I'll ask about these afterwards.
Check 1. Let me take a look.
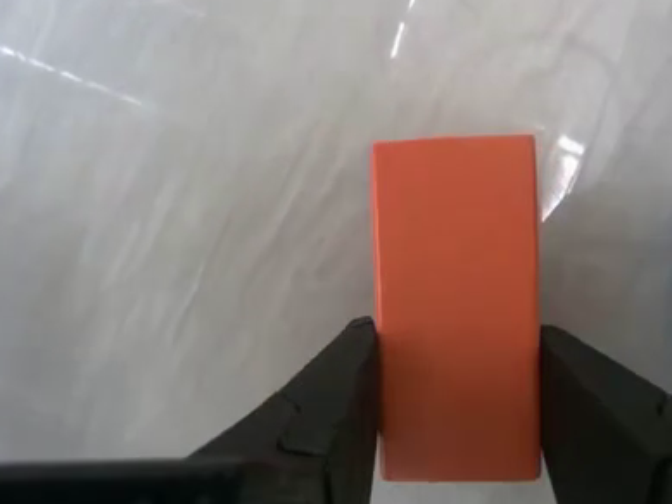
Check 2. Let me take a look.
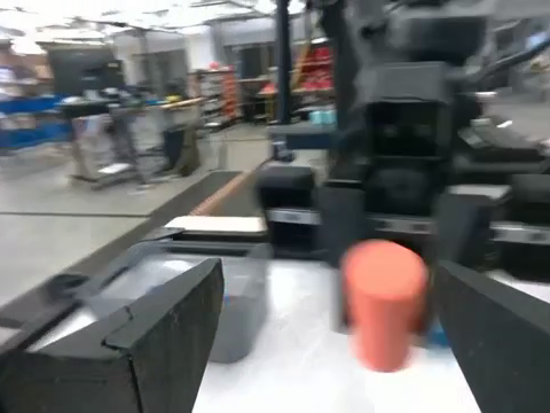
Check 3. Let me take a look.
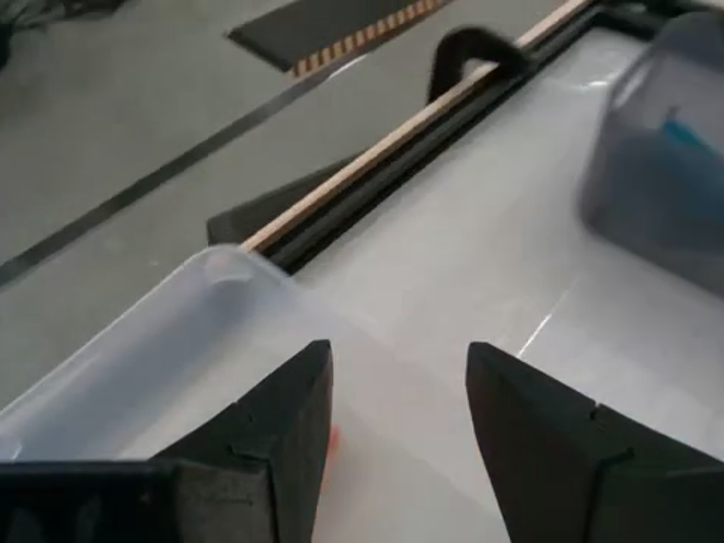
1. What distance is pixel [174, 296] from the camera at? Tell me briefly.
About 8.0 inches.
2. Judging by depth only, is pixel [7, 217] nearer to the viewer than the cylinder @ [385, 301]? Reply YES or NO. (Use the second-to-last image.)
NO
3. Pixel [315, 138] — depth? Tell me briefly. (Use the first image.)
Around 4.2 inches.
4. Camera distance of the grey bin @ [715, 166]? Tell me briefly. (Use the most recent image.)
Roughly 9.2 inches from the viewpoint.
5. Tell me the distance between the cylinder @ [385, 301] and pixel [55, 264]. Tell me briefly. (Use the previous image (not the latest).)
Roughly 112.1 inches in a straight line.
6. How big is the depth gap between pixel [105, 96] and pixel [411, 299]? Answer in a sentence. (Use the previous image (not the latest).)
Pixel [105, 96] is farther by 145.4 inches.
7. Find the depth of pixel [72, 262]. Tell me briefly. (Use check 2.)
Close to 99.9 inches.
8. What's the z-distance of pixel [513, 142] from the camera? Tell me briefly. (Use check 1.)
About 3.5 inches.
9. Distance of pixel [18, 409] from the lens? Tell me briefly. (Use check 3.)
Estimated at 6.7 inches.
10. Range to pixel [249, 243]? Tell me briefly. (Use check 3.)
Roughly 11.5 inches from the viewpoint.
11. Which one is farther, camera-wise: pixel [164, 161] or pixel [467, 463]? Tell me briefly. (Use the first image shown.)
Looks like pixel [164, 161].
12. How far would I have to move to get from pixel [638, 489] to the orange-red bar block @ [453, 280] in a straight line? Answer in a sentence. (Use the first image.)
That's roughly 1.7 inches.
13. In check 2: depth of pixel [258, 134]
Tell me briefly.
210.7 inches.
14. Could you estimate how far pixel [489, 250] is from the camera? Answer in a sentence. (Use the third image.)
The camera is 11.6 inches from pixel [489, 250].
